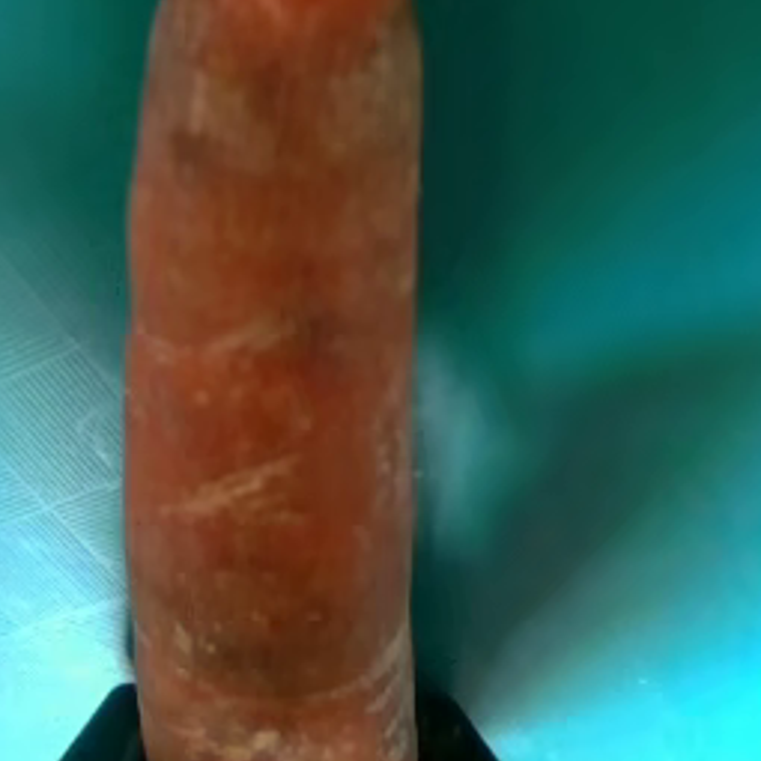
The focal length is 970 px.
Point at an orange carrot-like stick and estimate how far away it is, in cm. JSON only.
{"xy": [276, 159], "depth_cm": 5.4}
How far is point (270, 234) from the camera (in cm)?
5.6
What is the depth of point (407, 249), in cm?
6.1
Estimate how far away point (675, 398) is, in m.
0.071
